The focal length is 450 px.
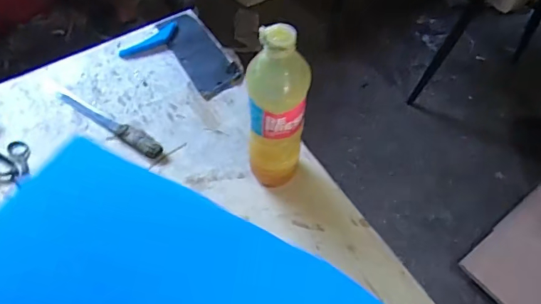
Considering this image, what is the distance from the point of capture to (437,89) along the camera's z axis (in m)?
1.426

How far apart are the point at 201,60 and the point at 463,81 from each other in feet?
3.141

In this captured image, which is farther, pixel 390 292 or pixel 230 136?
pixel 230 136

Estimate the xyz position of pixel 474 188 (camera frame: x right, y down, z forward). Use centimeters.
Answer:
(56.7, 10.2, 123.9)

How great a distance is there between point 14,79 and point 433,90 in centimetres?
116.4

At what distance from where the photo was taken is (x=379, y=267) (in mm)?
609

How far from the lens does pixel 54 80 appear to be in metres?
0.811

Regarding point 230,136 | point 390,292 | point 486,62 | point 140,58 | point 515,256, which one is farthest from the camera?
point 486,62

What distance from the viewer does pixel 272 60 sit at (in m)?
0.492

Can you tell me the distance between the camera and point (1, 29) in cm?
149.7

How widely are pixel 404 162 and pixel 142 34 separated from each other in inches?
31.99

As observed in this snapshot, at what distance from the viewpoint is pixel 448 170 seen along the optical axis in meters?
1.280

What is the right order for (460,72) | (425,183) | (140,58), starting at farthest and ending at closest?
(460,72)
(425,183)
(140,58)

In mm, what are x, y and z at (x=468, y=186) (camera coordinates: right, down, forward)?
(555, 97, 1247)

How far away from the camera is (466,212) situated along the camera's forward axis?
47.59 inches

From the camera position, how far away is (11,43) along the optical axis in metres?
1.509

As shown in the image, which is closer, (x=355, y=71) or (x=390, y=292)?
(x=390, y=292)

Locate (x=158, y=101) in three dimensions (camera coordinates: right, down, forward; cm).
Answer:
(-19.5, -8.7, 77.7)

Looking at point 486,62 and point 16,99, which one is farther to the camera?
point 486,62

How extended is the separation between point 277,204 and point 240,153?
108 mm

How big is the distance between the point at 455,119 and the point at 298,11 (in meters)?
0.680

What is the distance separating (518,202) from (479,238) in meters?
0.147

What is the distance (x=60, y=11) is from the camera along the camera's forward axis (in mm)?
1508
